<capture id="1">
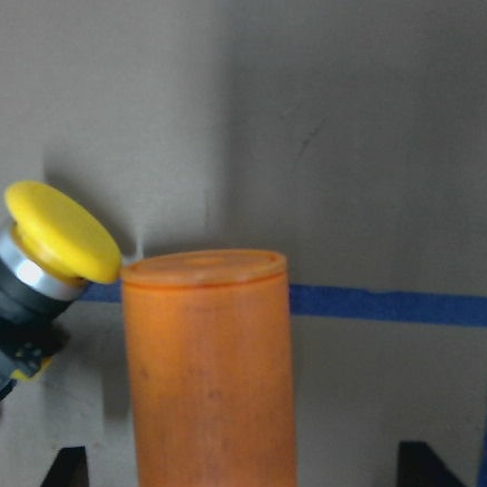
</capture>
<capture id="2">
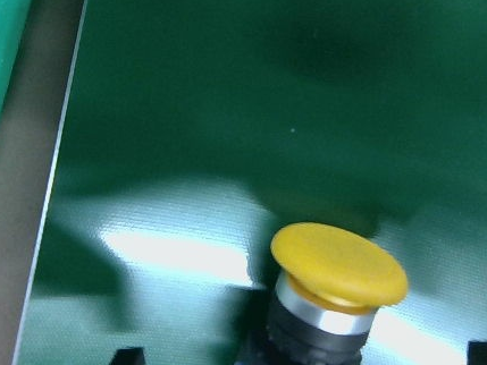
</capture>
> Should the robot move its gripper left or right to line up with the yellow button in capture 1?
Left.
